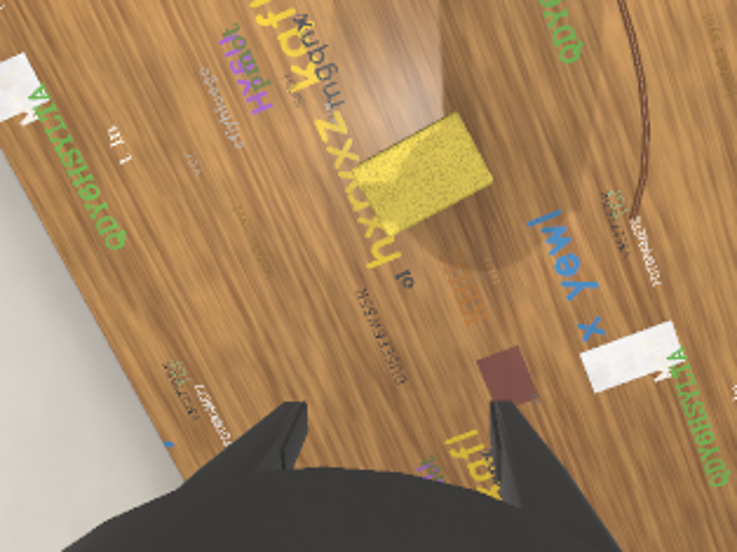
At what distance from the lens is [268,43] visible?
425 mm

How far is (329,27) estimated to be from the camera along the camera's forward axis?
415mm

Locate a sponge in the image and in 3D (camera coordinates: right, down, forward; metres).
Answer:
[423, 174], at (0.041, -0.073, 0.401)

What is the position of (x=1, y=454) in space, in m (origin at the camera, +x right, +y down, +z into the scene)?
(-0.234, 0.112, 0.422)

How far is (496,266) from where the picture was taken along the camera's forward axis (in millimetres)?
457

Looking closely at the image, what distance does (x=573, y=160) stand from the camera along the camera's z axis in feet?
1.385

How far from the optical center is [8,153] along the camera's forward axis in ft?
1.570

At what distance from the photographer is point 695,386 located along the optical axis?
0.467 meters

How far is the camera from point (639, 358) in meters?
0.465

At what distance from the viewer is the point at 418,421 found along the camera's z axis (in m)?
0.508
